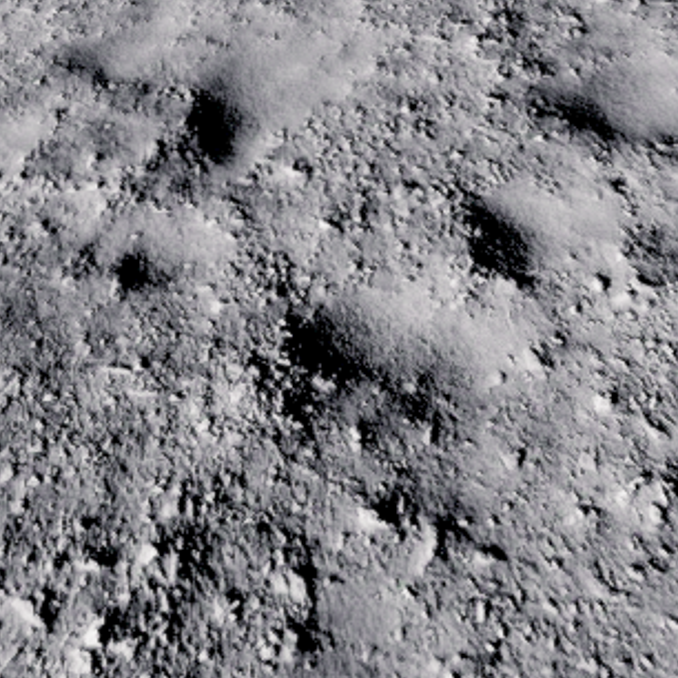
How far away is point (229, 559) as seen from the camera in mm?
2992

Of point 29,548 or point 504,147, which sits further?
point 504,147

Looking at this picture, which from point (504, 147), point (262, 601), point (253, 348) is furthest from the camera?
point (504, 147)

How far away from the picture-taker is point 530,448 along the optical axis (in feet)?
9.48

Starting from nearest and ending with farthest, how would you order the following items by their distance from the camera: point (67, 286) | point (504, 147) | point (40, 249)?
point (504, 147), point (67, 286), point (40, 249)

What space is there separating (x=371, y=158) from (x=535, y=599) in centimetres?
272

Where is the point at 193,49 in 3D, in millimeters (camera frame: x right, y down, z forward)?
(-1122, -2324, 5690)

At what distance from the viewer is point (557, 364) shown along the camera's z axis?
309 centimetres

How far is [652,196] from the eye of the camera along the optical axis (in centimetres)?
349

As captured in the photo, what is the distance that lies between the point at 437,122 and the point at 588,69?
1.09 m

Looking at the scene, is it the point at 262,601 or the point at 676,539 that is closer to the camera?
the point at 676,539

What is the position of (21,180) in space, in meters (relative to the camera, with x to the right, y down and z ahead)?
(-2.05, -1.10, 5.11)

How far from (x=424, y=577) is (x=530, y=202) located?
2.02 metres

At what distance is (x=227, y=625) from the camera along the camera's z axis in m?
2.83

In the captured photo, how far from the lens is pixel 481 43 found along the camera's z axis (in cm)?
477

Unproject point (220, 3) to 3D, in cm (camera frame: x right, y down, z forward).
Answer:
(-100, -293, 611)

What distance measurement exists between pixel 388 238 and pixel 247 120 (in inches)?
65.6

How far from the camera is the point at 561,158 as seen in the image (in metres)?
3.86

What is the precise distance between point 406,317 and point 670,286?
4.20ft

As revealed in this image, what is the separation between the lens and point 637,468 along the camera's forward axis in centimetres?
270

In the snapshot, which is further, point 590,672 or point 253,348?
point 253,348

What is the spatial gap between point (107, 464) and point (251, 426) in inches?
24.8

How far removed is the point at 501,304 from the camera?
3374 millimetres
